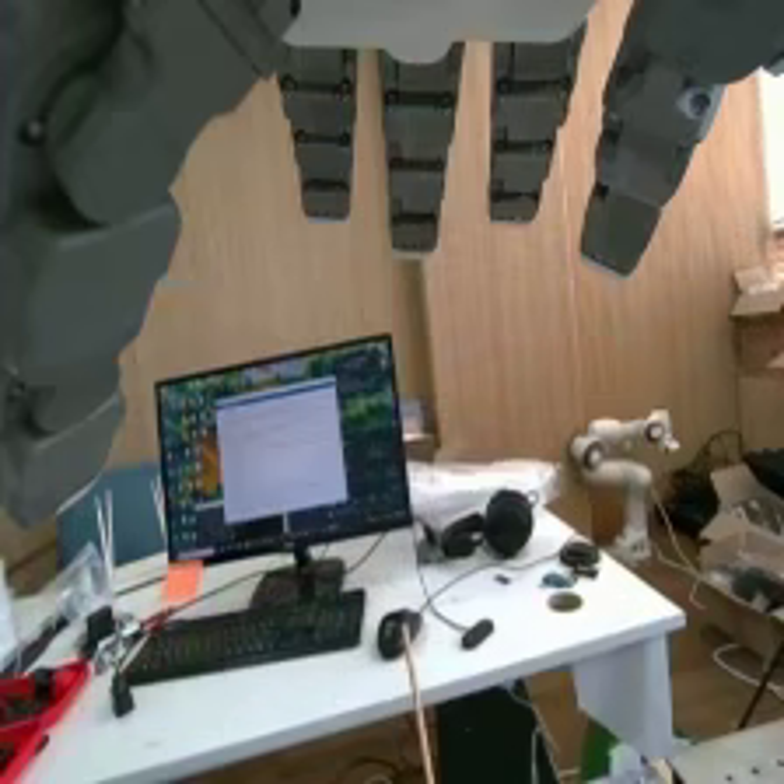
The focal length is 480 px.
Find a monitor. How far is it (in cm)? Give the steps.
Position in the image: (285, 460)
Edge pixels: (162, 472), (400, 433)
Size in pixels = √((400 − 162)² + (472 − 433)²) = 241 px
Physical size ≈ 53.7 cm
Depth = focal length × physical size ÷ size in pixels = 480 × 53.7 ÷ 241 = 107.0 cm
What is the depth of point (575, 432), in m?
2.80
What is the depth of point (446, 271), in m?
2.65
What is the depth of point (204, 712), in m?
0.75
